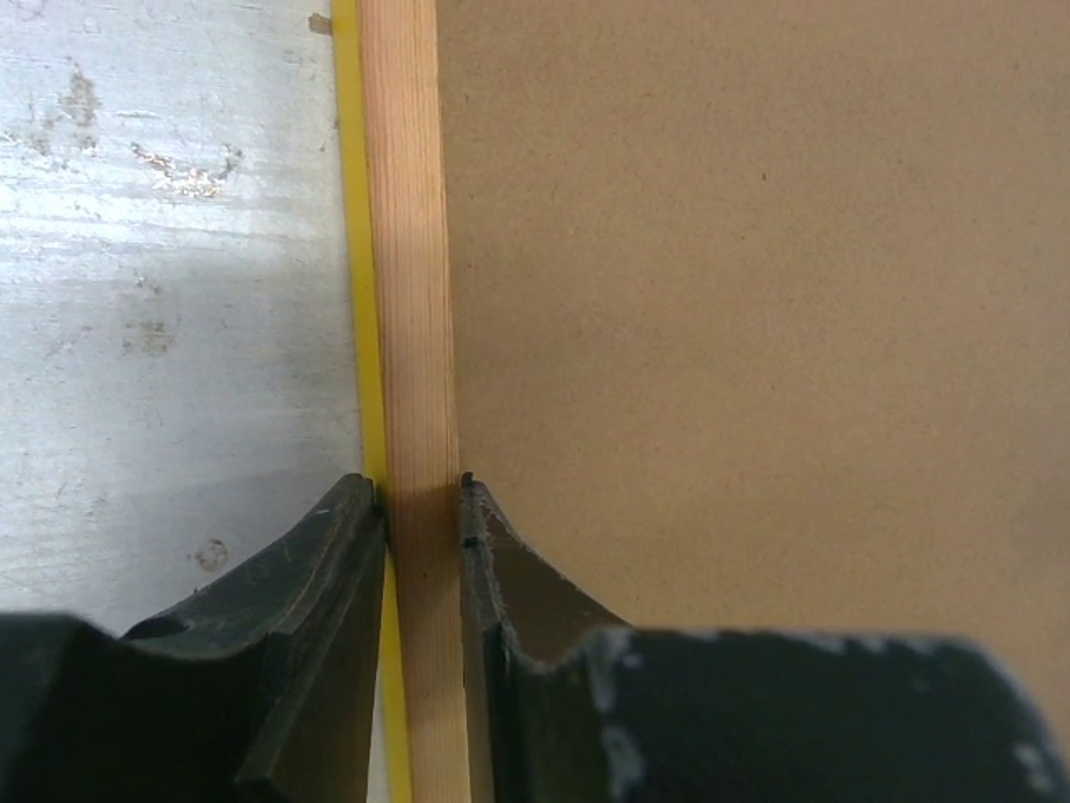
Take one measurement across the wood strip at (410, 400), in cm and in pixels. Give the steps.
True size ~ 1.4 cm
Edges: (384, 402), (453, 399)
Size in pixels = sqrt((453 - 384)**2 + (402 - 399)**2) = 69 px
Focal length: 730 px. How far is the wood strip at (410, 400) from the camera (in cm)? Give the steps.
Depth = focal length * true size / size in pixels = 730 * 1.4 / 69 = 14.8 cm
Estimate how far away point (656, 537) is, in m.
0.176
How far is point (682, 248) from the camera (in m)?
0.166
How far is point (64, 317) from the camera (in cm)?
13.4
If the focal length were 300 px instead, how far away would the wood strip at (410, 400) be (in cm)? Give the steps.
Depth = focal length * true size / size in pixels = 300 * 1.4 / 69 = 6.1 cm
